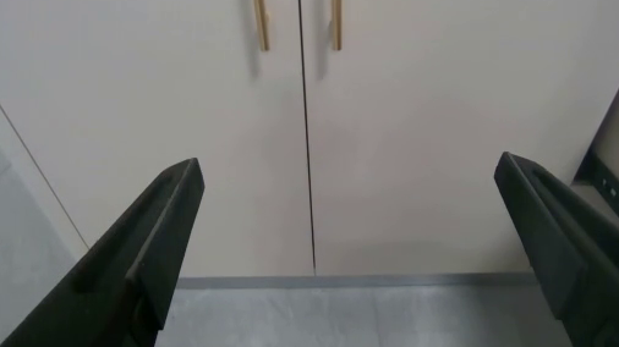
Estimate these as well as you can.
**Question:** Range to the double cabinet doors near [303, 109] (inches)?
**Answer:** 19.3 in

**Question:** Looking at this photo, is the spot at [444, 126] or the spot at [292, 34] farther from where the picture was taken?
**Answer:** the spot at [444, 126]

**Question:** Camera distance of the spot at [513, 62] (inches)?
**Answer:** 17.7 in

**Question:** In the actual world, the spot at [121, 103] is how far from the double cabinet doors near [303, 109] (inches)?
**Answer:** 8.7 in

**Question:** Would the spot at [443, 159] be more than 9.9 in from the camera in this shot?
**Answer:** yes

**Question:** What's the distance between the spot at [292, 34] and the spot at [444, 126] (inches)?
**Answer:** 8.7 in

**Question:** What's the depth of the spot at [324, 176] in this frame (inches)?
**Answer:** 21.9 in

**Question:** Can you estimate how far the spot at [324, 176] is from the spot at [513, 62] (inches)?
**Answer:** 10.6 in

